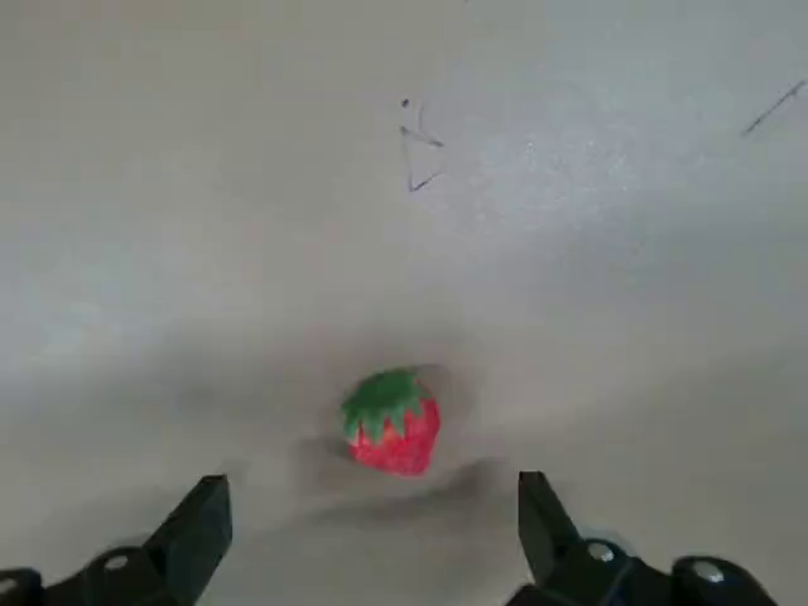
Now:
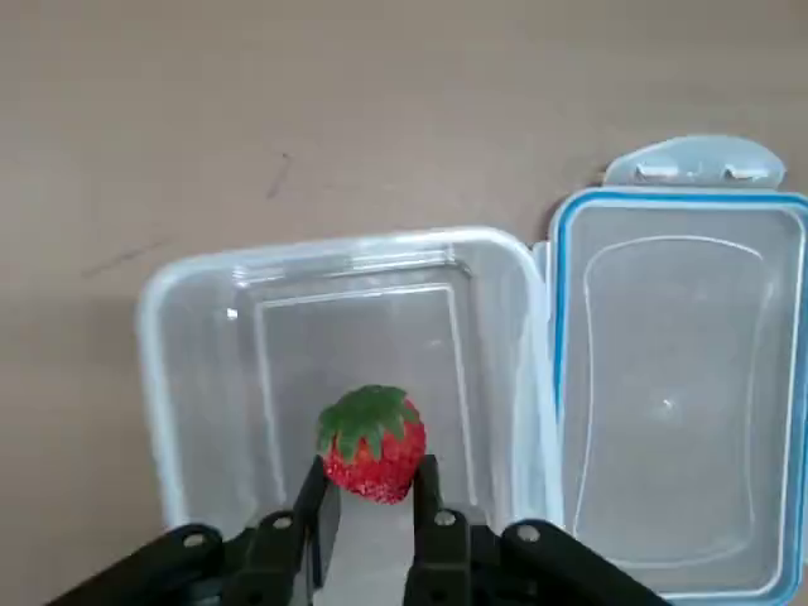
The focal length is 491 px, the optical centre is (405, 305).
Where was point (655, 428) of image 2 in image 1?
out of view
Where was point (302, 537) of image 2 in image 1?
on the gripper
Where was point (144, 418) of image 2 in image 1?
out of view
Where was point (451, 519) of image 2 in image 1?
on the gripper
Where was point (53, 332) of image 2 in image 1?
[732, 217]
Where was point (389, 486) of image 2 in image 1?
moved
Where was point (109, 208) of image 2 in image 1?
[772, 41]
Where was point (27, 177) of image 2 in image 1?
[665, 32]
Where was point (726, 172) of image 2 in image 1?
out of view
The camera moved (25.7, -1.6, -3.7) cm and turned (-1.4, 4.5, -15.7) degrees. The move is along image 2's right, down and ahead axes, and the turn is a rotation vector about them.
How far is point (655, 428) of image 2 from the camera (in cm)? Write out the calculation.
Match in image 1: out of view, so can't triangulate
Depth by eye ≈ 22.9 cm
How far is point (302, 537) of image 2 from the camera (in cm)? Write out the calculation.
Match in image 1: it moves with the camera, so can't triangulate
Depth by eye ≈ 10.5 cm
